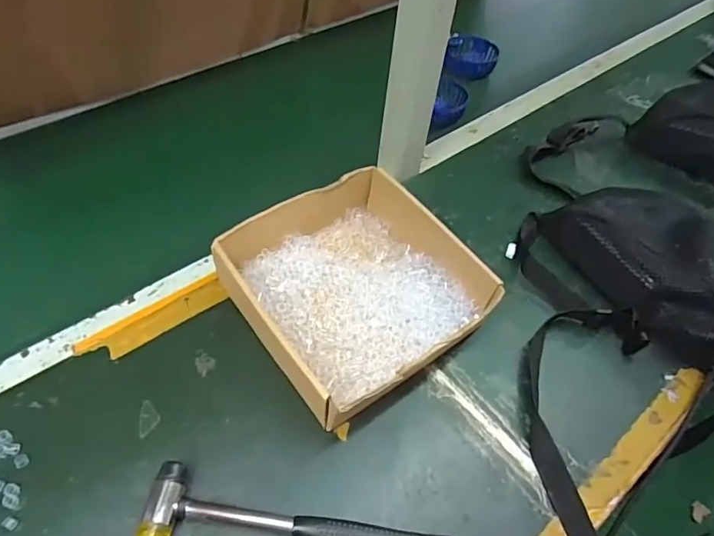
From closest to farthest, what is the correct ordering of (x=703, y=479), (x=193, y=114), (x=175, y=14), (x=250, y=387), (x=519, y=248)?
(x=250, y=387) → (x=519, y=248) → (x=175, y=14) → (x=193, y=114) → (x=703, y=479)

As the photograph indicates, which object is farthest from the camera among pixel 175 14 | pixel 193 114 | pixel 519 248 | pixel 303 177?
pixel 303 177

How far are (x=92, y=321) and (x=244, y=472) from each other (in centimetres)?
21.6

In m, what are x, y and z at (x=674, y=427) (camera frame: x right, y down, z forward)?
(0.293, 0.147, 0.460)

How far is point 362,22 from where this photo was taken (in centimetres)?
91.7

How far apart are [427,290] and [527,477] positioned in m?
0.192

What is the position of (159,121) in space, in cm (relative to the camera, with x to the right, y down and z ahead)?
(-31.3, -23.2, 80.7)

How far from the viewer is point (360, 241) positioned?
563mm

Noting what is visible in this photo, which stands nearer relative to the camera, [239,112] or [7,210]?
[7,210]

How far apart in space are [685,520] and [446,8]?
3.798ft

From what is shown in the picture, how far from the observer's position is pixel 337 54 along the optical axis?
0.929 m

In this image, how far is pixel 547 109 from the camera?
752mm

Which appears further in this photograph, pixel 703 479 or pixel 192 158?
pixel 703 479

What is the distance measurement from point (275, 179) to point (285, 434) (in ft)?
1.997

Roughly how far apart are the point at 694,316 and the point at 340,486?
1.238 ft

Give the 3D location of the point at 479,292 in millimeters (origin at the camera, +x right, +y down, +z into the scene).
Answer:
(120, 25, 494)

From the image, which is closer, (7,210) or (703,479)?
(7,210)

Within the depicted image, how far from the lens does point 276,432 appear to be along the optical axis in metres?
0.436

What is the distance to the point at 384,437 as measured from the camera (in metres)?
0.438

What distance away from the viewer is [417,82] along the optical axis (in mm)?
532

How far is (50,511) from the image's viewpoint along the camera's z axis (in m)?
0.376

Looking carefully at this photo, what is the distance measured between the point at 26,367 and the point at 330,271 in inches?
11.66

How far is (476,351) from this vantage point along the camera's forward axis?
503 millimetres
